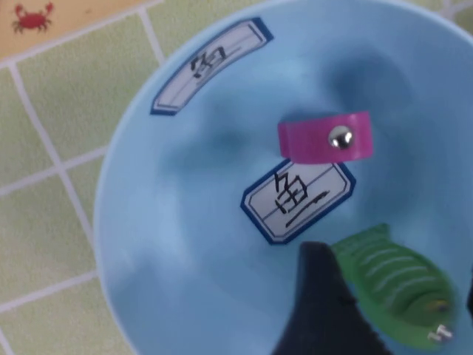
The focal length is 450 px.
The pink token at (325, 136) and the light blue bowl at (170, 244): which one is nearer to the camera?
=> Should be the pink token.
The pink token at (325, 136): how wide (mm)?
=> Probably around 12mm.
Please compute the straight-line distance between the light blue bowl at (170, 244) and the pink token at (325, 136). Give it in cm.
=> My estimate is 6.8cm.
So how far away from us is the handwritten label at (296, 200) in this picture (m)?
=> Approximately 0.161m.
